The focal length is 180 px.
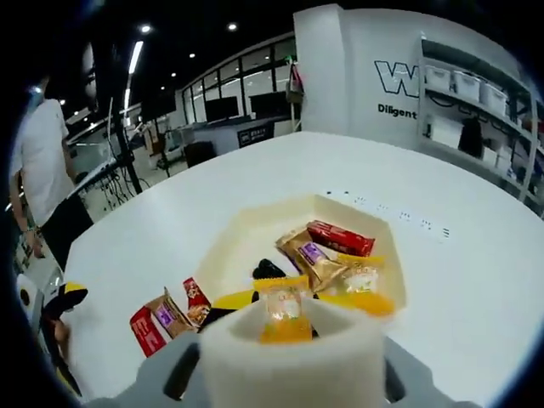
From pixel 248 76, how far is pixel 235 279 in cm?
430.7

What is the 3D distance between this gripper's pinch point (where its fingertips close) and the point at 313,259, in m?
0.055

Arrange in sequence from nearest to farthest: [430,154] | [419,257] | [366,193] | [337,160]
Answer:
[419,257]
[366,193]
[337,160]
[430,154]

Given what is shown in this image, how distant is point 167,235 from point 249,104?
4.101 meters

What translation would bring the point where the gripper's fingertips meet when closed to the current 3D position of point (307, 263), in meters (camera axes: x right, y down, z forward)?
(0.014, -0.003, 0.049)

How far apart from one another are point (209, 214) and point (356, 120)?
242.8 centimetres

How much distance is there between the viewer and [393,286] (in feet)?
0.437

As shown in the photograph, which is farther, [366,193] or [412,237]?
[366,193]

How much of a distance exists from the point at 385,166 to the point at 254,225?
42.0cm

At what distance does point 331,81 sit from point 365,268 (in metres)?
2.423

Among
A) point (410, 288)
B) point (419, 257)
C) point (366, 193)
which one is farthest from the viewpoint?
point (366, 193)

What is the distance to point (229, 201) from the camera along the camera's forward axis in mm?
340

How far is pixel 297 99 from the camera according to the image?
82.30 inches

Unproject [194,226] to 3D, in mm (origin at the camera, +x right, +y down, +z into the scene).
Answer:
(-150, 23, 279)

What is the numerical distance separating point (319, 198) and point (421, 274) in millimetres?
179

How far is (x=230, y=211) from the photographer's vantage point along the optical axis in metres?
0.311

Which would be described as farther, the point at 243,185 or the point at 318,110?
the point at 318,110

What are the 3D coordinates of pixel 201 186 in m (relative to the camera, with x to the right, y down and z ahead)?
(-0.204, -0.066, 0.414)

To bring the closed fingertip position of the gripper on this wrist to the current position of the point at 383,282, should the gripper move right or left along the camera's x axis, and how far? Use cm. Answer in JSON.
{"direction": "right", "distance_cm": 8.6}

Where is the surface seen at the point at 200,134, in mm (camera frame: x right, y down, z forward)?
(-1214, -1150, 2269)

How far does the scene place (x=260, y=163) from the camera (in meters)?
0.508

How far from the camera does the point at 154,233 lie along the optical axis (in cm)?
26.8

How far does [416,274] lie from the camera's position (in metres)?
0.162

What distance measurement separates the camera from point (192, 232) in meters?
0.266

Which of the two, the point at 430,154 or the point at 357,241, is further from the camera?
the point at 430,154

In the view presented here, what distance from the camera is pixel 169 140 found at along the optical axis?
3.613m

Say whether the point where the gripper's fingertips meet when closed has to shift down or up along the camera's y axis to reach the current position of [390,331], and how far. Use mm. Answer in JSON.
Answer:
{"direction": "down", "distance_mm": 57}
